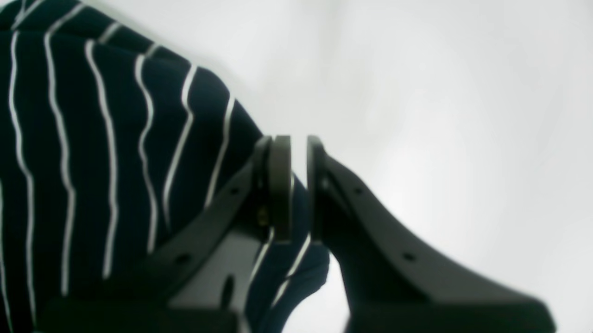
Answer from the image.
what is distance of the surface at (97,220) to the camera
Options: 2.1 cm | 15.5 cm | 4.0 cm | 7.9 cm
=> 15.5 cm
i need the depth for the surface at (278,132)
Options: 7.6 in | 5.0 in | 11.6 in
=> 7.6 in
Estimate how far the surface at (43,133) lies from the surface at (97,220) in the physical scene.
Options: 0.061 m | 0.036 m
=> 0.061 m
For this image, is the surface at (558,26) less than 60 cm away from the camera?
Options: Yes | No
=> Yes
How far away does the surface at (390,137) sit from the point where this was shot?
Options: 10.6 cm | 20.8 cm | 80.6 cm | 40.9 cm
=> 20.8 cm
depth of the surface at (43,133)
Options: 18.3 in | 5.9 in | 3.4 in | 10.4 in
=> 5.9 in
